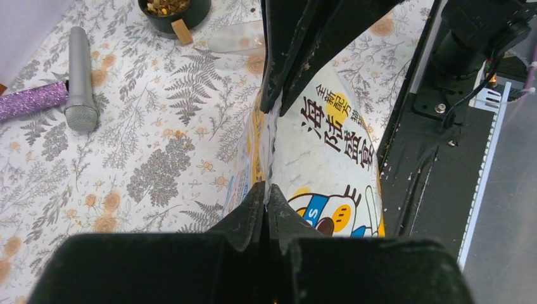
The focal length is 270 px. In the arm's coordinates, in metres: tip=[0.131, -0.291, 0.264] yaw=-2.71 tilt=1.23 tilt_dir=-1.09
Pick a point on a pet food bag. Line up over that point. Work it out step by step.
Pet food bag: pixel (323, 158)
Spot straight below the gripper: (293, 229)
Offset right in the image ≈ 0.033 m
Offset up in the image ≈ 0.027 m
Image right, in the arm's axes = (cos(yaw), sin(yaw)) = (cos(-2.71), sin(-2.71)) = (-0.908, -0.418)
Image up, in the arm's axes = (-sin(yaw), cos(yaw)) = (0.418, -0.908)
Move = offset right × image right + offset up × image up = 0.033 × (-0.908, -0.418) + 0.027 × (0.418, -0.908) = (-0.019, -0.038) m
New position = tip + move = (0.131, -0.291) + (-0.019, -0.038) = (0.112, -0.329) m
Length of the move = √((-0.019)² + (-0.038)²) = 0.042 m
Already lined up (within 0.02 m)? 0.042 ≥ 0.02, so no
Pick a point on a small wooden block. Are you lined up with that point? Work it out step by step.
Small wooden block: pixel (182, 31)
Spot straight below the gripper: (293, 229)
Offset right in the image ≈ -0.184 m
Offset up in the image ≈ 0.337 m
Image right, in the arm's axes = (cos(yaw), sin(yaw)) = (cos(-2.71), sin(-2.71)) = (-0.908, -0.418)
Image up, in the arm's axes = (-sin(yaw), cos(yaw)) = (0.418, -0.908)
Move = offset right × image right + offset up × image up = -0.184 × (-0.908, -0.418) + 0.337 × (0.418, -0.908) = (0.308, -0.229) m
New position = tip + move = (0.131, -0.291) + (0.308, -0.229) = (0.439, -0.520) m
Length of the move = √(0.308² + (-0.229)²) = 0.384 m
Lined up (within 0.02 m)? 0.384 ≥ 0.02, so no
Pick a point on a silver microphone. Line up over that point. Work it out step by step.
Silver microphone: pixel (81, 113)
Spot straight below the gripper: (293, 229)
Offset right in the image ≈ -0.346 m
Offset up in the image ≈ 0.187 m
Image right, in the arm's axes = (cos(yaw), sin(yaw)) = (cos(-2.71), sin(-2.71)) = (-0.908, -0.418)
Image up, in the arm's axes = (-sin(yaw), cos(yaw)) = (0.418, -0.908)
Move = offset right × image right + offset up × image up = -0.346 × (-0.908, -0.418) + 0.187 × (0.418, -0.908) = (0.392, -0.025) m
New position = tip + move = (0.131, -0.291) + (0.392, -0.025) = (0.523, -0.316) m
Length of the move = √(0.392² + (-0.025)²) = 0.393 m
Already lined up (within 0.02 m)? 0.393 ≥ 0.02, so no
